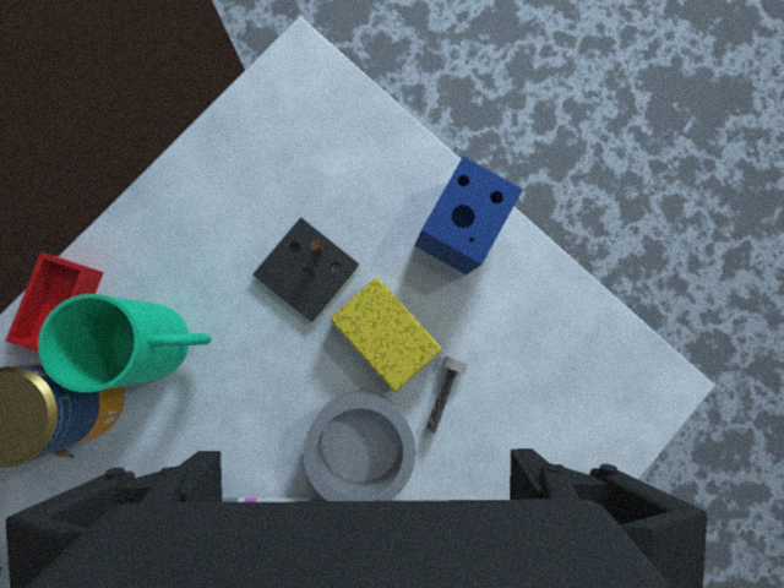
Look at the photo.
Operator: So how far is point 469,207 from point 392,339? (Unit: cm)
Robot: 13.6
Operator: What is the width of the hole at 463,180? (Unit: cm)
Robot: 1.1
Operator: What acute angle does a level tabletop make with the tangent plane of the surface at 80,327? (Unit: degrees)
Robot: 90
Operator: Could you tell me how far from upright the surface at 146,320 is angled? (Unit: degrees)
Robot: 0
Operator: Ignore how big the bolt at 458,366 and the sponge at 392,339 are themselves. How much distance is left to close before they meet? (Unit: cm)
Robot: 0.9
